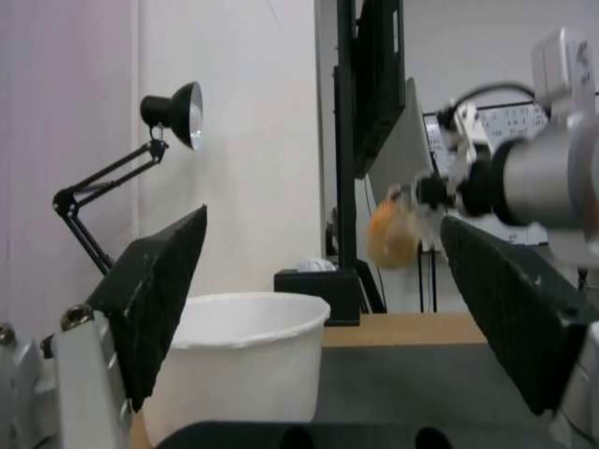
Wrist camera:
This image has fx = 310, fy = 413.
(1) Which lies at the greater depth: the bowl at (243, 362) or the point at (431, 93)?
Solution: the point at (431, 93)
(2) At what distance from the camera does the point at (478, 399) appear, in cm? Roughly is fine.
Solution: 36 centimetres
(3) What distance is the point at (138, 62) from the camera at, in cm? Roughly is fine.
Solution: 90 centimetres
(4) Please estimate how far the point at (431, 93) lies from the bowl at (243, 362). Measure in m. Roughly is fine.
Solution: 2.98 metres
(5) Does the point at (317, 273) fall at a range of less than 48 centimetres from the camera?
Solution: nope
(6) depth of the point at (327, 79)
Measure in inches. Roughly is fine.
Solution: 116 inches
